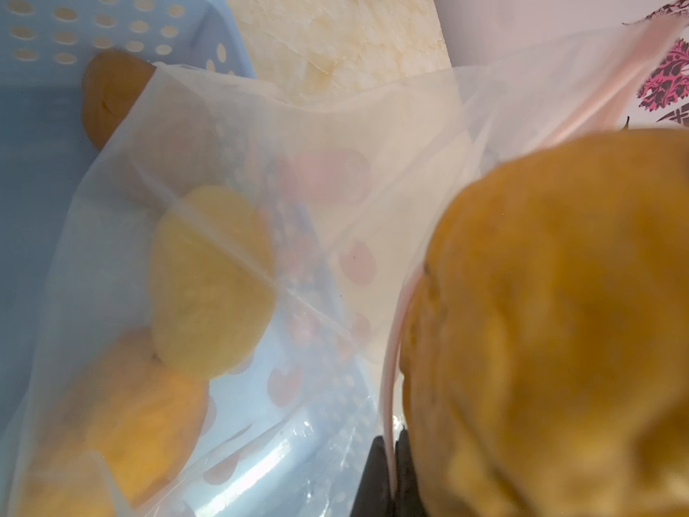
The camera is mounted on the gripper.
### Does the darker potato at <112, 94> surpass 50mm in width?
No.

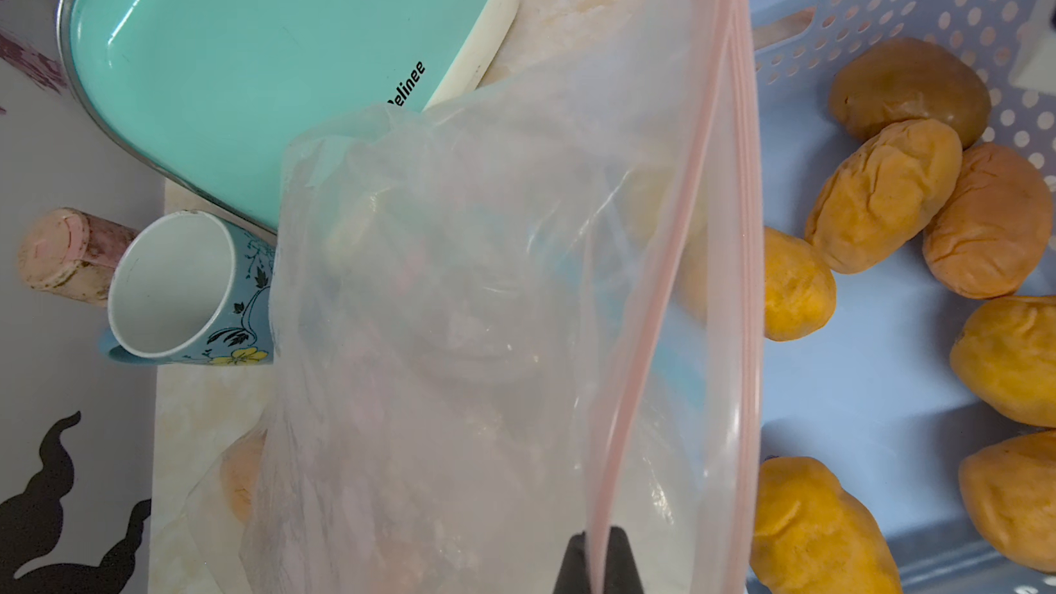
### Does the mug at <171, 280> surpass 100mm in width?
No.

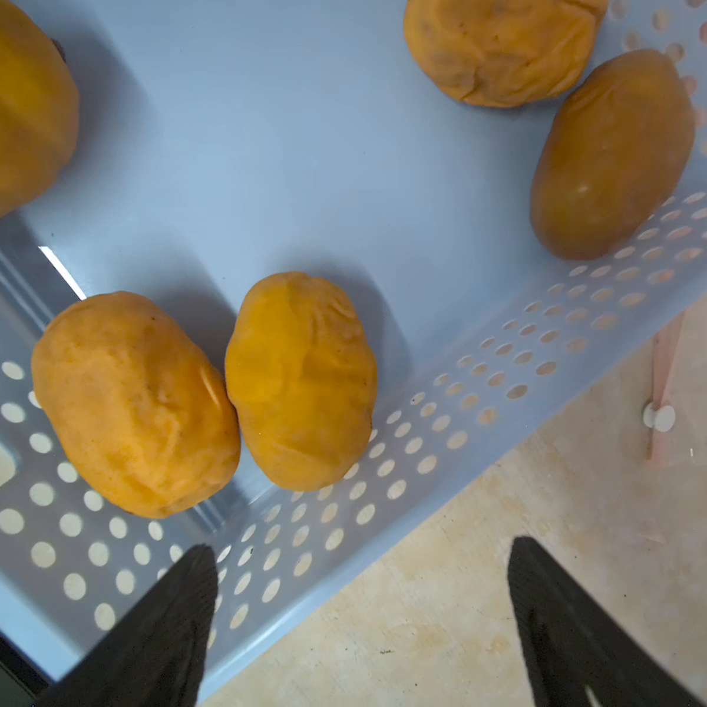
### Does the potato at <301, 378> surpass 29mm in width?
Yes.

